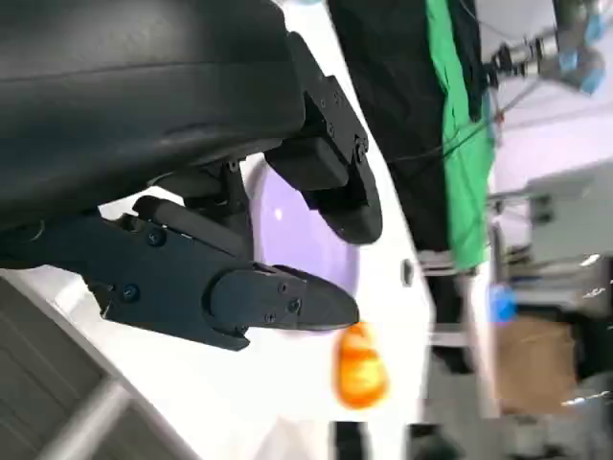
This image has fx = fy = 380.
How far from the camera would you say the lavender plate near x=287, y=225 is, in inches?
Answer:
15 inches
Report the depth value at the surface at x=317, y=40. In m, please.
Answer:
0.49 meters
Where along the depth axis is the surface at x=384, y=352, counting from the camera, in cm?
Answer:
58 centimeters
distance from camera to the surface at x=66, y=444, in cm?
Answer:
82 centimeters
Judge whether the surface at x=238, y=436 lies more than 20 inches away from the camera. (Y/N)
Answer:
N
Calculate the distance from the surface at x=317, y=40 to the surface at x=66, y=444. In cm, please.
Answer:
97 centimeters
